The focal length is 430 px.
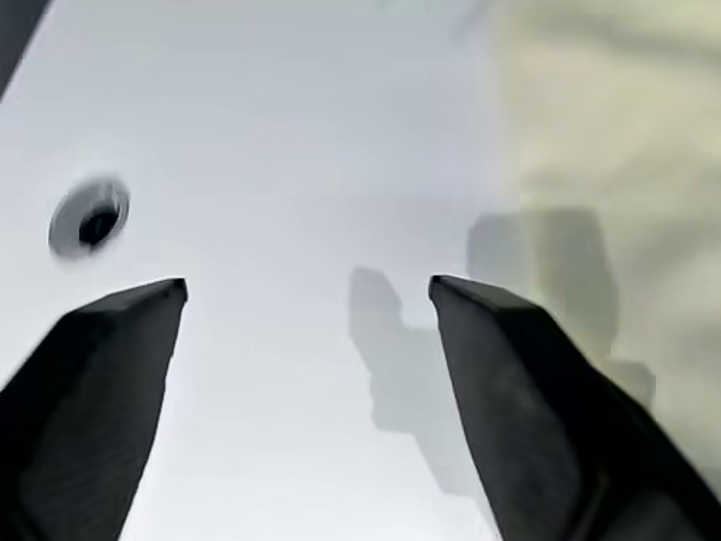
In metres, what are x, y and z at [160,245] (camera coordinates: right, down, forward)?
(-0.120, -0.015, 0.250)

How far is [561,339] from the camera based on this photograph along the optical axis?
0.07m

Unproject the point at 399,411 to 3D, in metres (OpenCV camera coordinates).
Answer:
(0.016, 0.060, 0.179)

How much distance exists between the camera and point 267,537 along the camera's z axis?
17.5cm

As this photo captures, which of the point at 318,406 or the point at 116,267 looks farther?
the point at 116,267

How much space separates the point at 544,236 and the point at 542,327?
135 millimetres

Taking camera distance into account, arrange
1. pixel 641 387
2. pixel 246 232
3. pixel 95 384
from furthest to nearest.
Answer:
pixel 246 232
pixel 641 387
pixel 95 384

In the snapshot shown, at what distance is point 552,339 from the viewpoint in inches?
2.63

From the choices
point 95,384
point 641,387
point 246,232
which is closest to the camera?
point 95,384

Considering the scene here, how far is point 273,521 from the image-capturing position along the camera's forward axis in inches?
6.94

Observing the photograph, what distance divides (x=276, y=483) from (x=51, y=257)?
0.701ft

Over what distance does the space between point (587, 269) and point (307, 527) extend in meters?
0.16

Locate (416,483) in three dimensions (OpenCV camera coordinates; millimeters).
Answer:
(22, 84, 168)

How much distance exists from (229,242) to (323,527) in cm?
14.9

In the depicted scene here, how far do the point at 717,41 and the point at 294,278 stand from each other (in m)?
0.22

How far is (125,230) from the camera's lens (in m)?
0.26

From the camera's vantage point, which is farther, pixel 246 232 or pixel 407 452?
pixel 246 232

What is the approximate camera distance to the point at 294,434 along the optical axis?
0.19 meters

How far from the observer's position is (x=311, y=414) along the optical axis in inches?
7.45

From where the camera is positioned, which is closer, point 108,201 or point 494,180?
point 494,180

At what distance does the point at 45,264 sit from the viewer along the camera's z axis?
270mm

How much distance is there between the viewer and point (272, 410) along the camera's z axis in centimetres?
19.5

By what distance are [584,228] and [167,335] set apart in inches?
6.77
